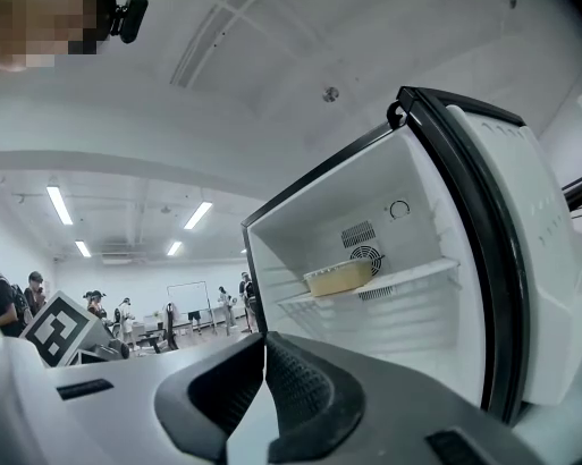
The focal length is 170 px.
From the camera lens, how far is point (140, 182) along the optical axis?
216.0cm

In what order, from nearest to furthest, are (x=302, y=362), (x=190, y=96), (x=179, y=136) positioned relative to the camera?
(x=302, y=362), (x=179, y=136), (x=190, y=96)

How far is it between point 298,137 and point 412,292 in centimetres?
303.3

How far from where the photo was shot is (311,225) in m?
0.45

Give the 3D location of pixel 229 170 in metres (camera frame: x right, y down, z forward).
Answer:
(-0.589, -0.621, 1.582)

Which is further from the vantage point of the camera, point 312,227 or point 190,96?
point 190,96

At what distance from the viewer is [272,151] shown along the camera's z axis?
2.27 meters

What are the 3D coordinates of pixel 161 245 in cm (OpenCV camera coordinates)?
(-355.8, 31.1, 392.9)

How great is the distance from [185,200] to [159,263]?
8.243 feet

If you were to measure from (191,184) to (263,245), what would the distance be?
138.4 cm

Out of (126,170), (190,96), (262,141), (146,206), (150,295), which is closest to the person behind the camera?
(126,170)

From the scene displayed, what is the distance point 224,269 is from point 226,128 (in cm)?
402.5

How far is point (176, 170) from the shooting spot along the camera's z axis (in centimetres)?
119.3

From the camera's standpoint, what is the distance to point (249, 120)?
214.3 centimetres

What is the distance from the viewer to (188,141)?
52.11 inches

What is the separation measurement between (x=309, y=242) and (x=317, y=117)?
9.052ft

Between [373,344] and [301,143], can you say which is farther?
[301,143]

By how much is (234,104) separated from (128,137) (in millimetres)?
1612

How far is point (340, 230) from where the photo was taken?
1.541 feet

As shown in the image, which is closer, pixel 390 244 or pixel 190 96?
pixel 390 244

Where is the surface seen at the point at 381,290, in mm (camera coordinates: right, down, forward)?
(228, 140, 393)

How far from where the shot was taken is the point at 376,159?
0.849ft

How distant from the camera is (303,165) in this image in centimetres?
278.7
